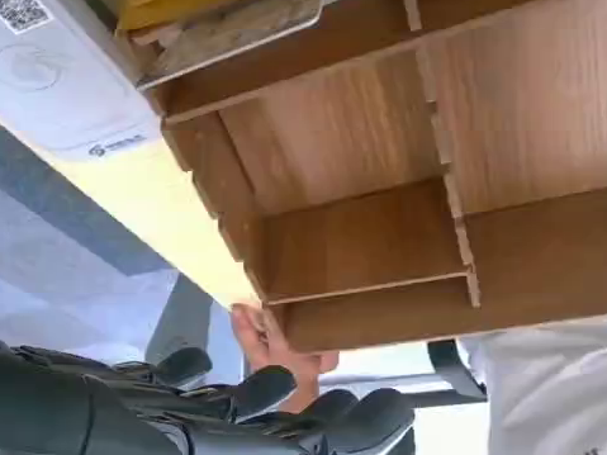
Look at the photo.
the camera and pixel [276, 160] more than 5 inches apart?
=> Yep.
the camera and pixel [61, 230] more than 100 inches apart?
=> Nope.
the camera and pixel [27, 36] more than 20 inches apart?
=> Nope.
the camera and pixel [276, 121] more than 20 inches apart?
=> Nope.
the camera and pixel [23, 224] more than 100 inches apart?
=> Nope.
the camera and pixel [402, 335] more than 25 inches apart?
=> Nope.
